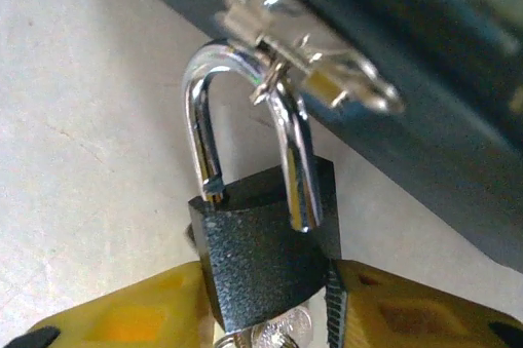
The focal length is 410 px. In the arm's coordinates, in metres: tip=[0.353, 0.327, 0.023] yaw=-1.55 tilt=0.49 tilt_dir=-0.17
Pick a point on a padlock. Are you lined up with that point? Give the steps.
Padlock: pixel (255, 249)
Spot straight below the gripper: (271, 284)
Error right in the image ≈ -0.004 m
Error up in the image ≈ 0.012 m
Image right, in the arm's axes = (cos(yaw), sin(yaw)) = (cos(-1.55), sin(-1.55)) = (0.021, -1.000)
Image up, in the arm's axes = (-sin(yaw), cos(yaw)) = (1.000, 0.021)
Move = error right × image right + error up × image up = -0.004 × (0.021, -1.000) + 0.012 × (1.000, 0.021) = (0.012, 0.004) m
New position = tip + move = (0.353, 0.327) + (0.012, 0.004) = (0.365, 0.331) m
Distance to move = √(0.012² + 0.004²) = 0.013 m
Lined up (within 0.02 m)? 0.013 < 0.02, so yes
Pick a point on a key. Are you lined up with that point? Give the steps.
Key: pixel (281, 339)
Spot straight below the gripper: (271, 284)
Error right in the image ≈ 0.002 m
Error up in the image ≈ -0.010 m
Image right, in the arm's axes = (cos(yaw), sin(yaw)) = (cos(-1.55), sin(-1.55)) = (0.021, -1.000)
Image up, in the arm's axes = (-sin(yaw), cos(yaw)) = (1.000, 0.021)
Move = error right × image right + error up × image up = 0.002 × (0.021, -1.000) + (-0.010) × (1.000, 0.021) = (-0.010, -0.002) m
New position = tip + move = (0.353, 0.327) + (-0.010, -0.002) = (0.343, 0.325) m
Distance to move = √((-0.010)² + (-0.002)²) = 0.010 m
Lined up (within 0.02 m)? 0.010 < 0.02, so yes
